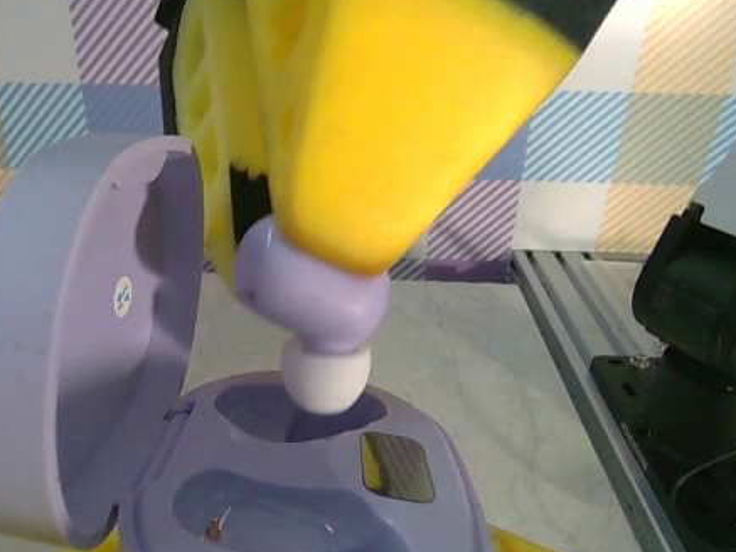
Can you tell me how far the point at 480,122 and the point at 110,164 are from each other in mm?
42

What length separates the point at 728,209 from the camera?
1.181 ft

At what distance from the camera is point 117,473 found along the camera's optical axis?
0.07 m

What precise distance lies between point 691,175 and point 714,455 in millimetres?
379

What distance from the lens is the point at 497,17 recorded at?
7.8 centimetres

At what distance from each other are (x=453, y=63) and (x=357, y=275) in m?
0.03

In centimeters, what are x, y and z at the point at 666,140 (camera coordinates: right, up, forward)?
(28.6, 13.0, 67.6)

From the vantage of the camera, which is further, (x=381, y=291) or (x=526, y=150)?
(x=526, y=150)

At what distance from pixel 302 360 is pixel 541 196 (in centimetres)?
64.2

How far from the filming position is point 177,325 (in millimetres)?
97

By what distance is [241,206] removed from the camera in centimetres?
9.4

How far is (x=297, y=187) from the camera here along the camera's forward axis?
77 mm

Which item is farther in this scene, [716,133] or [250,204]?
[716,133]

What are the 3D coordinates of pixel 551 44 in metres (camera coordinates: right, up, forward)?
(0.021, 0.027, 0.082)

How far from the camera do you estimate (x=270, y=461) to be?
7.4cm

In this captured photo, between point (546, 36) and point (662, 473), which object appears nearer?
point (546, 36)

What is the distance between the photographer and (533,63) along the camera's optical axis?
8.0 cm
